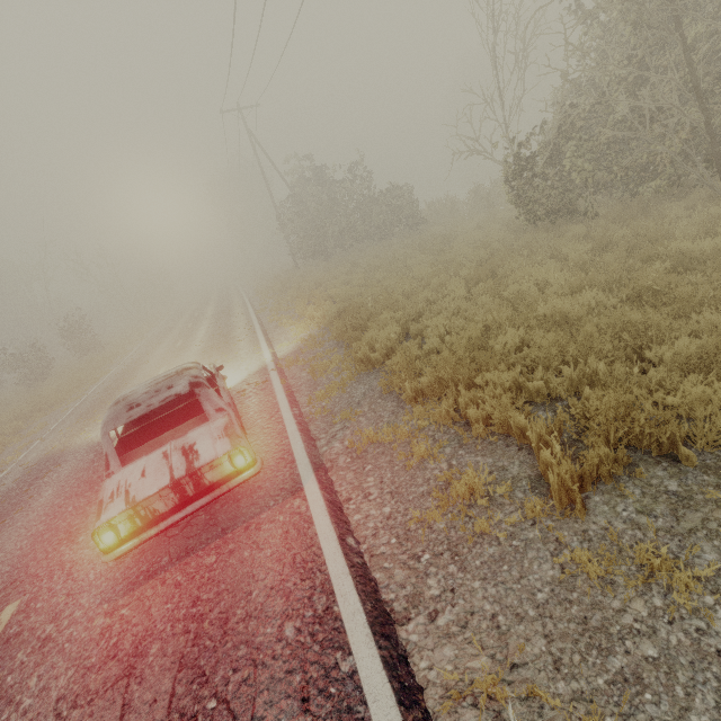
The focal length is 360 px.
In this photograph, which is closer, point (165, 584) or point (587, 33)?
point (165, 584)

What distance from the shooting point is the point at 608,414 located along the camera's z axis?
10.6 feet

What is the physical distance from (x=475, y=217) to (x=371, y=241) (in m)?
9.38

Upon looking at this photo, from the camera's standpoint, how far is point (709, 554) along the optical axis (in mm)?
2457

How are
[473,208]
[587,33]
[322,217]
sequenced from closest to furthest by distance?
[587,33]
[473,208]
[322,217]

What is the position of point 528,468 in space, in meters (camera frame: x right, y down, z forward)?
(1.70, 1.09, 3.65)

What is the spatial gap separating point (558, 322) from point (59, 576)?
25.8 feet

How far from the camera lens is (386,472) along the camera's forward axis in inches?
171

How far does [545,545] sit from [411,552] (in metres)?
1.11

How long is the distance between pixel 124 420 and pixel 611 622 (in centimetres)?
514

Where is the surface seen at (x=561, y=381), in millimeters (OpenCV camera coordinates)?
(2491, 258, 4465)

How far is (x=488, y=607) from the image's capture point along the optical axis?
8.70 feet

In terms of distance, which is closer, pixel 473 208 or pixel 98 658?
pixel 98 658

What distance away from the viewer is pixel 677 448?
319 cm

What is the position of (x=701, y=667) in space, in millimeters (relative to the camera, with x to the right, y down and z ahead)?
(1896, 1708, 2006)

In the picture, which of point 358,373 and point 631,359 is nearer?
point 631,359

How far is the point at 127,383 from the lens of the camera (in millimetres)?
13117

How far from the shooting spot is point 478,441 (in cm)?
417

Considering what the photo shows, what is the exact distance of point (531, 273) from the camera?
7.73 metres

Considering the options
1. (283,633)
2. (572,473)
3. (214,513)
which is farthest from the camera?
(214,513)

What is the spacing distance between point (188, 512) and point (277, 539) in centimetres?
98

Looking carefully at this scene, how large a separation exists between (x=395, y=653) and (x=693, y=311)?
530 cm

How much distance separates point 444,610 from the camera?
2730mm
